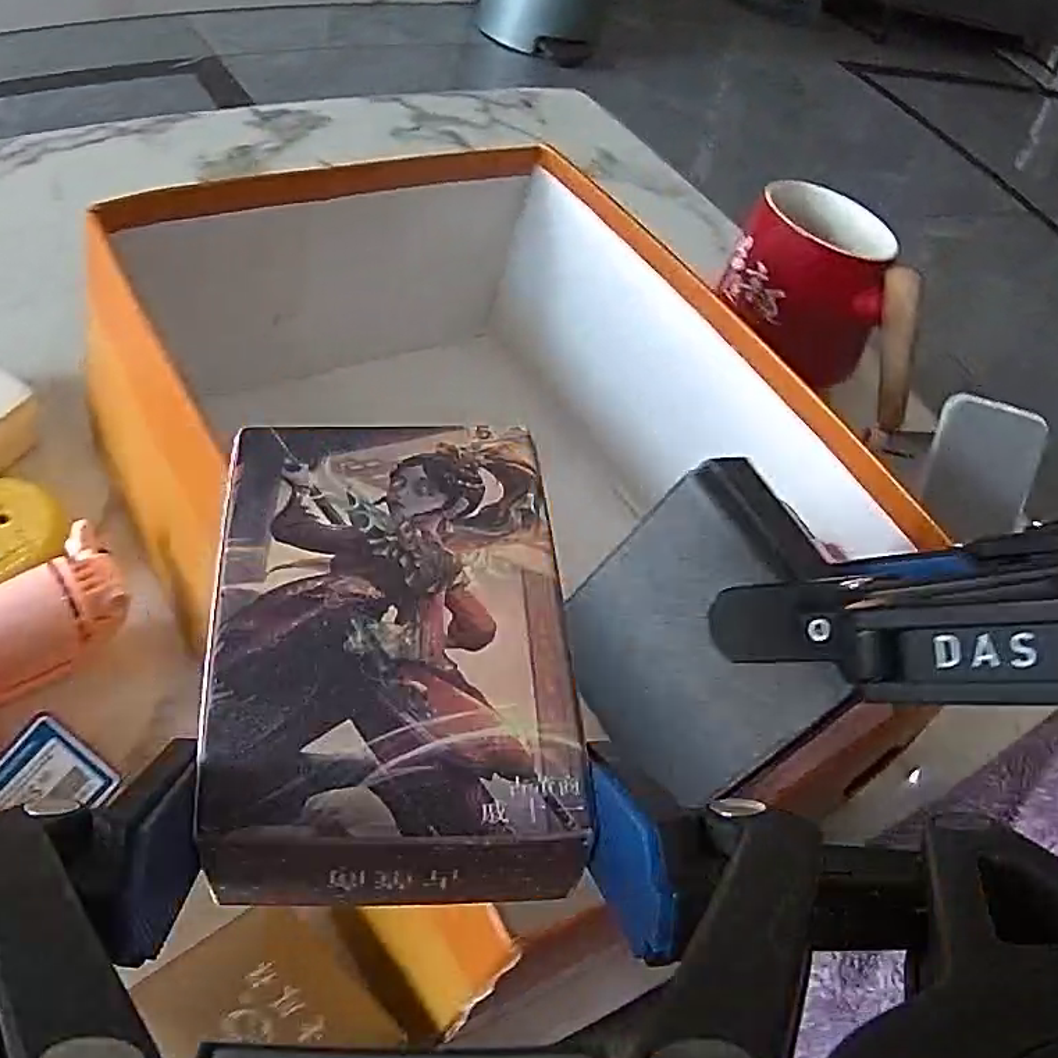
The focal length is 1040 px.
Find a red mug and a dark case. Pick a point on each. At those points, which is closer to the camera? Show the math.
Red mug: at (818, 273), depth ≈ 49.5 cm
Dark case: at (394, 730), depth ≈ 12.9 cm
Depths: 12.9 < 49.5
Closer to the camera: dark case
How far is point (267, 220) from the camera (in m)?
0.409
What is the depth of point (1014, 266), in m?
1.705
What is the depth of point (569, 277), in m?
0.462
